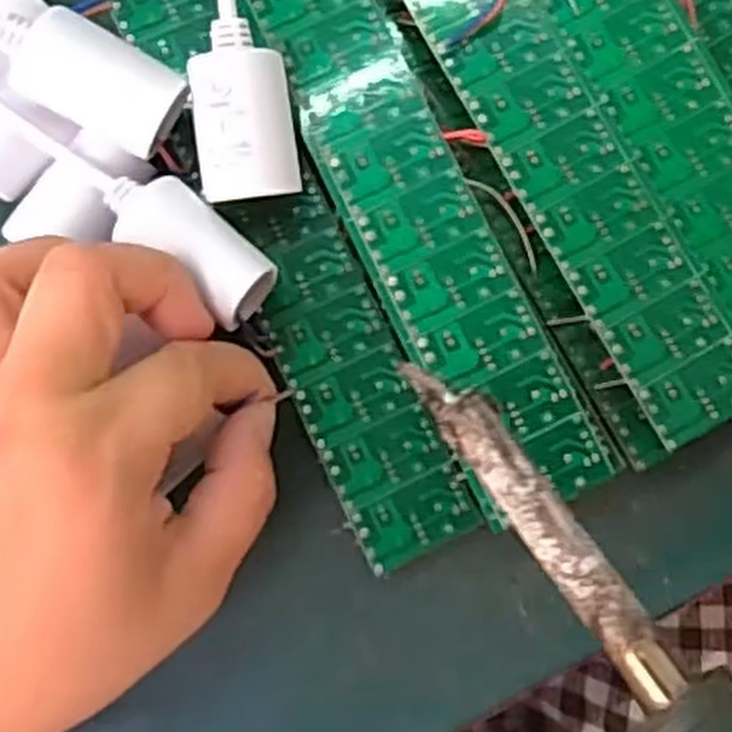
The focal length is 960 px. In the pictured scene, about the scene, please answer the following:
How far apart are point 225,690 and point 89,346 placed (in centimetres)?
12.7

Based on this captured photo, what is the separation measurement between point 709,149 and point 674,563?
13.2cm

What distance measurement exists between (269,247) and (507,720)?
23.2cm

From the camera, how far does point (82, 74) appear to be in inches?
10.99

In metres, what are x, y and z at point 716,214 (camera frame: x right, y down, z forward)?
(0.110, -0.048, 0.286)

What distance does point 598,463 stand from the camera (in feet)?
0.911

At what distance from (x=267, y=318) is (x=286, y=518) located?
64mm

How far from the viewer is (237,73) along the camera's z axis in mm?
273

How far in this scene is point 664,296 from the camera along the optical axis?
0.284 meters

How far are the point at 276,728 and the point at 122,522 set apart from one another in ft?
0.357

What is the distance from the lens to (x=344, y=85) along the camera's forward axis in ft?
0.954

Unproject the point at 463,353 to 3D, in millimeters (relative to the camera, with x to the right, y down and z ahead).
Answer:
(30, -5, 285)

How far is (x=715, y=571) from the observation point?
1.000 feet

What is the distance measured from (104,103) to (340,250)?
0.082 meters

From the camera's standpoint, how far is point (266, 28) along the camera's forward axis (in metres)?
0.295

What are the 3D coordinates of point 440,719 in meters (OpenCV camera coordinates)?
(0.025, 0.108, 0.310)

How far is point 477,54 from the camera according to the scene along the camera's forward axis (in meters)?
0.290

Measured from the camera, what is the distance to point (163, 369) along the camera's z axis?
25.8 cm
